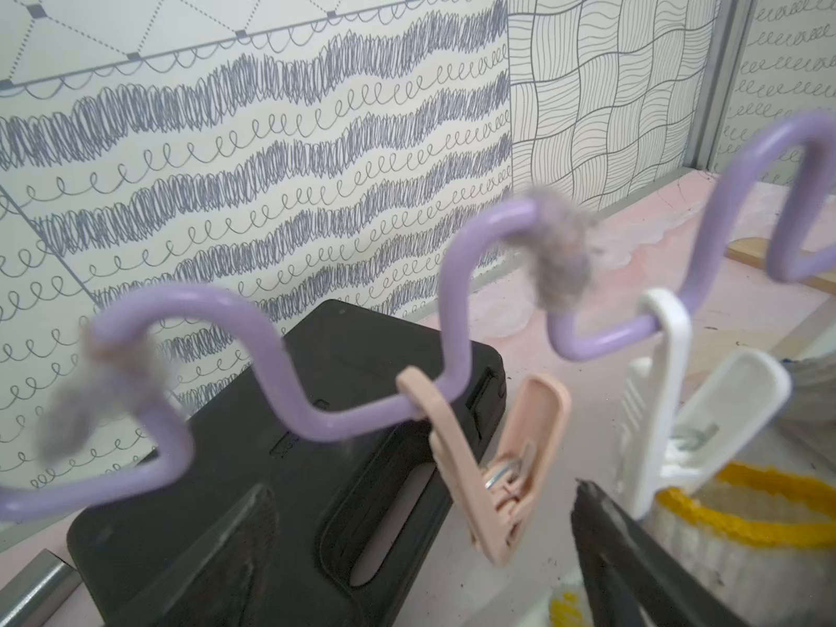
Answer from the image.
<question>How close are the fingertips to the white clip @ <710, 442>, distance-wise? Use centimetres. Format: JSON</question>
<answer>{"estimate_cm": 7.6}</answer>
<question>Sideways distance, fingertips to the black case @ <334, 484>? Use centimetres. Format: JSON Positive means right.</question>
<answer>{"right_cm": -4.9}</answer>
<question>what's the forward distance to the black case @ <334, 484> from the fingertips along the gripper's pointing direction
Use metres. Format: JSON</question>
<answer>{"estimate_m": 0.070}</answer>
